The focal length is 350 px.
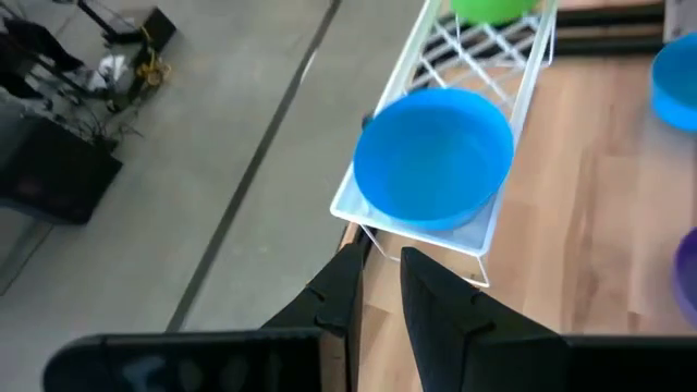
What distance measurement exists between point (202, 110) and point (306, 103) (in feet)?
2.588

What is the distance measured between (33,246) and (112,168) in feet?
2.360

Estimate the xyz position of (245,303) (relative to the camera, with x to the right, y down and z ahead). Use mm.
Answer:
(-439, 430, 1458)

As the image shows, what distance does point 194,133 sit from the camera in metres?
2.149

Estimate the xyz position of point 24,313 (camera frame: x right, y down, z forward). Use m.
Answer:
(-1.841, 0.640, 1.968)

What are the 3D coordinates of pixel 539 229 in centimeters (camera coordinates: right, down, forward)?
(21.1, 3.3, 39.4)

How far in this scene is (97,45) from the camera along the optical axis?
3.031 metres

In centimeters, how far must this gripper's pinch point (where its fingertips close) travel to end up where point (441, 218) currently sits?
14.8

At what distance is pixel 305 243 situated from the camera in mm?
1482

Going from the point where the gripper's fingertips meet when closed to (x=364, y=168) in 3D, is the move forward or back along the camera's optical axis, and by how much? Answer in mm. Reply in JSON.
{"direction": "forward", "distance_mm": 163}

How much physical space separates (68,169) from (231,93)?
1029 millimetres

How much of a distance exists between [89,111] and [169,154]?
1.072 m

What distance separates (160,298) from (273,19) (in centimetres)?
191.2

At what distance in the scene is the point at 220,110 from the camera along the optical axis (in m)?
2.155

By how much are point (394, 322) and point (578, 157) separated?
0.953 feet

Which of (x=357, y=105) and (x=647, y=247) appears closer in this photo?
(x=647, y=247)

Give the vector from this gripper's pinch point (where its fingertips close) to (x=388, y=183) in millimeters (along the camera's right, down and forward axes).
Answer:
(18, -31, 161)

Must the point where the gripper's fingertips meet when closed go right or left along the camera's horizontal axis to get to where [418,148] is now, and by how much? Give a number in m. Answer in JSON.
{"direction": "right", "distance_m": 0.044}

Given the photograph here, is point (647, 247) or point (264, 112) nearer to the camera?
point (647, 247)

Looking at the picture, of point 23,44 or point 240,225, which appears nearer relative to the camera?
point 240,225

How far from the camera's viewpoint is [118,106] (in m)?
2.569

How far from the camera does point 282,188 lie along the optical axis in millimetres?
1673

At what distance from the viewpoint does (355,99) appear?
176.1 cm

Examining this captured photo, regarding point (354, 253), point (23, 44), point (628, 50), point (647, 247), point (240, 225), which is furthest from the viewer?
point (23, 44)

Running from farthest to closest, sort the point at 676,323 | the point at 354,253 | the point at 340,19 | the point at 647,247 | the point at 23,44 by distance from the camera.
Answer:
the point at 23,44 > the point at 340,19 > the point at 647,247 > the point at 676,323 > the point at 354,253

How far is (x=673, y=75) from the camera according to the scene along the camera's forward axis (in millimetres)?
386

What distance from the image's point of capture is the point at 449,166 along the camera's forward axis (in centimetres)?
27.1
